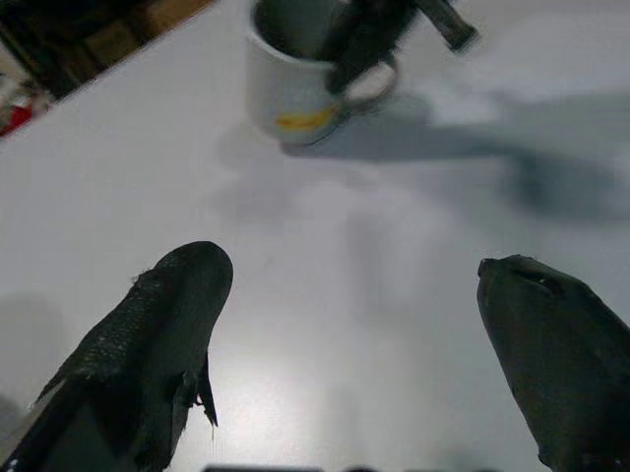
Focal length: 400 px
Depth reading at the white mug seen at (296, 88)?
10.1 inches
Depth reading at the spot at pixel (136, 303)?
2.7 inches
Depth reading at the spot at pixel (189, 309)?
2.9 inches
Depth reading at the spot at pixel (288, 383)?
8.2 inches
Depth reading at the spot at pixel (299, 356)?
8.5 inches
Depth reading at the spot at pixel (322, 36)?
9.4 inches
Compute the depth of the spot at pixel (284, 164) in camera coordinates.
12.2 inches
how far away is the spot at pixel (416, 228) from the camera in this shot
9.5 inches
